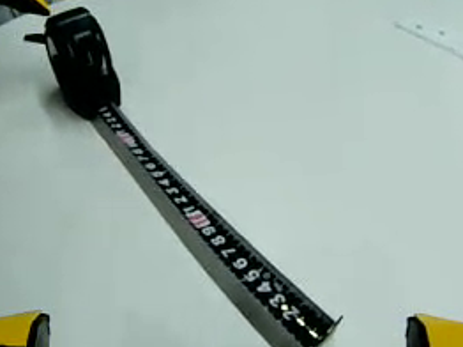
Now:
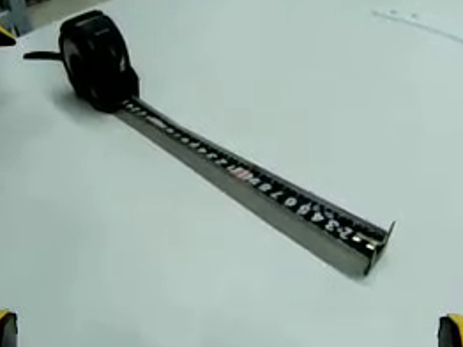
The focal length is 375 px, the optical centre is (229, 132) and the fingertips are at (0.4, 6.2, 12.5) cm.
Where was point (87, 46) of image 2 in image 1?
[66, 49]
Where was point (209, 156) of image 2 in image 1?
[170, 191]
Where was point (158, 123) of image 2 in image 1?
[129, 140]
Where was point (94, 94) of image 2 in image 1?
[71, 99]
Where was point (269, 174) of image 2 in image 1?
[226, 224]
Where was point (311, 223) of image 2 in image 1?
[254, 296]
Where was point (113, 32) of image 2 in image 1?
[95, 35]
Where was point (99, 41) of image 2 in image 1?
[78, 45]
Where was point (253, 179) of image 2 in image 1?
[208, 228]
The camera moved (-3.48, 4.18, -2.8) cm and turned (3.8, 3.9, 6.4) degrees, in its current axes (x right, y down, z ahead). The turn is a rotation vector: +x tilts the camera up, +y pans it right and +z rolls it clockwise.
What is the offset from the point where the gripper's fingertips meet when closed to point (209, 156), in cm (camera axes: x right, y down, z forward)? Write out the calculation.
In image 1: (170, 191)
Lens distortion: small
With the camera's turn undone = (170, 191) rotated by (-3.8, -3.9, -6.4) degrees = (151, 226)
Parallax in y = 226 - 156 = 70 px
Pixels from centre = 226 - 132 = 94 px
Depth = (focal length · move down - pixels from centre · move ahead) / parallax = (375 · 4.18 - 94 · (-2.8)) / 70 = (1567.5 - (-263.2)) / 70 = 1830.7 / 70 = 26.2 cm
Right of the camera = (x - centre x) · depth / focal length = (209 - 229) · 26.2 / 375 = -1.4 cm
Down from the camera = (y - centre y) · depth / focal length = (156 - 132) · 26.2 / 375 = 1.7 cm
From the fingertips = (right, down, depth) - fingertips = (-1.4, 1.7, 26.2) - (0.4, 6.2, 12.5) = (-1.8, -4.5, 13.7) cm
Would the fingertips close on that exact spot? no
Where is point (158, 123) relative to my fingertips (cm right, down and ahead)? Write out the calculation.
In image 1: (129, 140)
Lens distortion: small
With the camera's turn undone = (129, 140) rotated by (-3.8, -3.9, -6.4) degrees = (104, 178)
Parallax in y = 178 - 123 = 55 px
Pixels from centre = 178 - 132 = 46 px
Depth = (focal length · move down - pixels from centre · move ahead) / parallax = (375 · 4.18 - 46 · (-2.8)) / 55 = (1567.5 - (-128.8)) / 55 = 1696.3 / 55 = 30.8 cm
Right of the camera ≈ -6.0 cm
Down from the camera ≈ -0.8 cm
From the fingertips = (right, down, depth) - fingertips = (-6.0, -0.8, 30.8) - (0.4, 6.2, 12.5) = (-6.4, -7.0, 18.3) cm
Would the fingertips close on that exact spot? no
